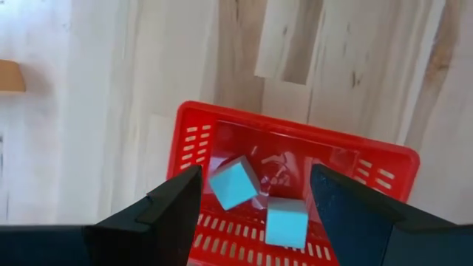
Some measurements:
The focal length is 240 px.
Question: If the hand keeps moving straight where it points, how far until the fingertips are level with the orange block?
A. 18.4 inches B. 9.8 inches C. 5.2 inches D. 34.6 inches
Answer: C

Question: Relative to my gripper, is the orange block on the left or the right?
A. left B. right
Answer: A

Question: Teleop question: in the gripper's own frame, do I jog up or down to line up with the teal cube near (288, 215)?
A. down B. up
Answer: A

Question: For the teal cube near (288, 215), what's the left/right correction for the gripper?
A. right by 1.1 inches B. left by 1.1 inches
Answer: A

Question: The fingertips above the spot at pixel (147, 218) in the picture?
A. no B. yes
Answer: B

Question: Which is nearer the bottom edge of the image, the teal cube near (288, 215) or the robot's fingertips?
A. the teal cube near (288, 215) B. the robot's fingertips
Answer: A

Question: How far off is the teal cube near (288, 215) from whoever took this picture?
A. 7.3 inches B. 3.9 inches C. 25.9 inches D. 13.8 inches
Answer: A

